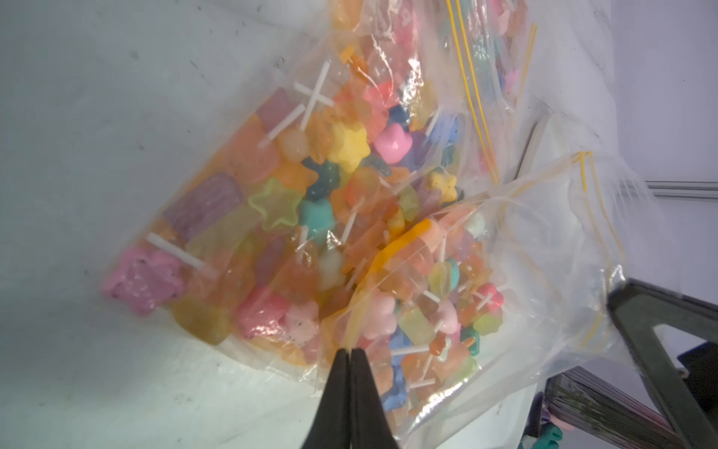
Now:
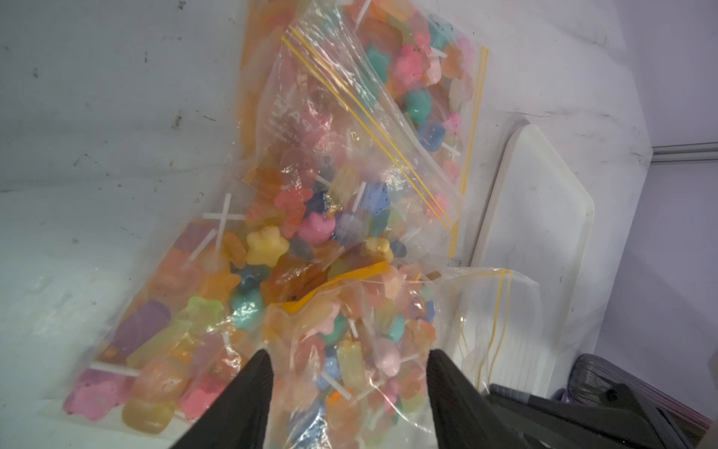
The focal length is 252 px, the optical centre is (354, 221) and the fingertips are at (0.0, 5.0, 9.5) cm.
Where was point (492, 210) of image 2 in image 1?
[523, 171]
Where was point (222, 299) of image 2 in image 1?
[301, 192]
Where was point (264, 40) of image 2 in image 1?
out of view
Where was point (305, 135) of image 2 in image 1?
[400, 29]
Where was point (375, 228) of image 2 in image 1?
[442, 160]
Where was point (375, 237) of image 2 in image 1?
[442, 171]
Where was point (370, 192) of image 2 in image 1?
[443, 120]
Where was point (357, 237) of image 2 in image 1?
[427, 164]
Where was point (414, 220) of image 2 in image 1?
[471, 166]
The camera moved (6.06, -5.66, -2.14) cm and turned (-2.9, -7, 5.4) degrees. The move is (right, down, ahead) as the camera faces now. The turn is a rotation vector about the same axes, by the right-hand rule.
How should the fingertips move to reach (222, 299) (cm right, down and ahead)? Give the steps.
In image 1: (301, 192)
Lens distortion: small
Corrected for the turn = (301, 192) rotated by (2.9, 7, -5.4) degrees = (329, 183)
Shift in y = 183 - 299 = -116 px
Pixels from centre = 183 - 221 = -38 px
Depth = (focal length · move down - pixels from centre · move ahead) / shift = (252 · (-5.66) - (-38) · (-2.14)) / (-116) = (-1426.32 - 81.32) / (-116) = -1507.64 / (-116) = 13.0 cm
Right of the camera ≈ -6.8 cm
Down from the camera ≈ 3.8 cm
Offset = (right, down, depth) - fingertips = (-6.8, 3.8, 13.0) - (0.0, 5.0, 9.5) = (-6.8, -1.2, 3.5) cm
Is that point where the fingertips would close? no
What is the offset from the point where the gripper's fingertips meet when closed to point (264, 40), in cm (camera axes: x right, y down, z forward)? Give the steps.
In image 1: out of view, so can't triangulate
Depth by eye ≈ 13.4 cm
Right of the camera ≈ -4.8 cm
Down from the camera ≈ -9.0 cm
Offset = (right, down, depth) - fingertips = (-4.8, -9.0, 13.4) - (0.0, 5.0, 9.5) = (-4.8, -14.0, 3.9) cm
Is that point where the fingertips would close? no
